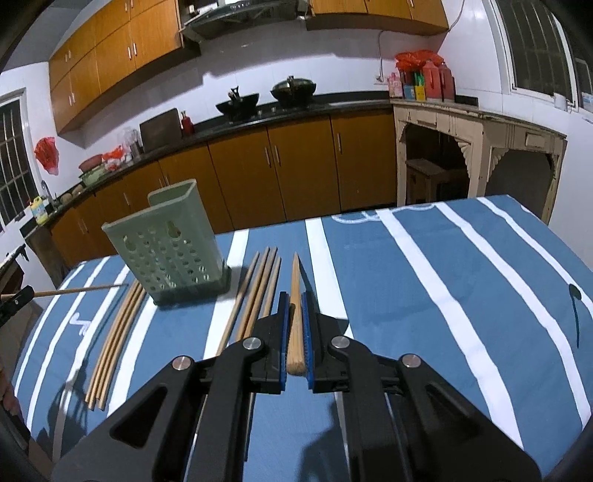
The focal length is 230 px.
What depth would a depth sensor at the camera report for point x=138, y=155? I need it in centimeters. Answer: 163.4 centimeters
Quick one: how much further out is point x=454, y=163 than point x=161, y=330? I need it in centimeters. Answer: 79.9 centimeters
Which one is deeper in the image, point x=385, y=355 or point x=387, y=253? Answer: Point x=387, y=253
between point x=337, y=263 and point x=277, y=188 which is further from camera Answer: Point x=277, y=188
